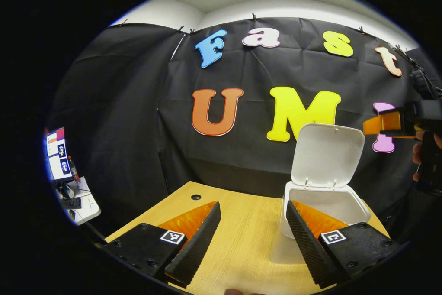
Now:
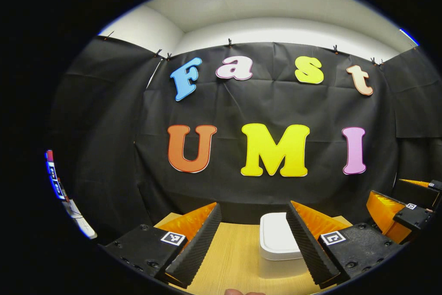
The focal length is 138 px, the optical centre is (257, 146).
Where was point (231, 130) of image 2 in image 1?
[259, 93]
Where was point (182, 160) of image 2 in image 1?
[206, 123]
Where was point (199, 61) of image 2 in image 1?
[224, 32]
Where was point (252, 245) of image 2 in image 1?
[269, 221]
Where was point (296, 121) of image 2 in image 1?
[327, 88]
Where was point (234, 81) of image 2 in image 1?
[261, 48]
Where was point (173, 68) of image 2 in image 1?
[197, 40]
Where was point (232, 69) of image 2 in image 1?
[259, 38]
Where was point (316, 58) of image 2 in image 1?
[344, 34]
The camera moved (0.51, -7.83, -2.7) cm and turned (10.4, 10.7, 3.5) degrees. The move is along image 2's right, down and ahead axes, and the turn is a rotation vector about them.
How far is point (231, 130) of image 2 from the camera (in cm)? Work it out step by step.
Match in image 1: (259, 93)
Lens distortion: too large to triangulate
Depth ~ 70.5 cm
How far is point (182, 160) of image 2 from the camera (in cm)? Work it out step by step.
Match in image 1: (206, 123)
Lens distortion: too large to triangulate
Depth ~ 67.0 cm
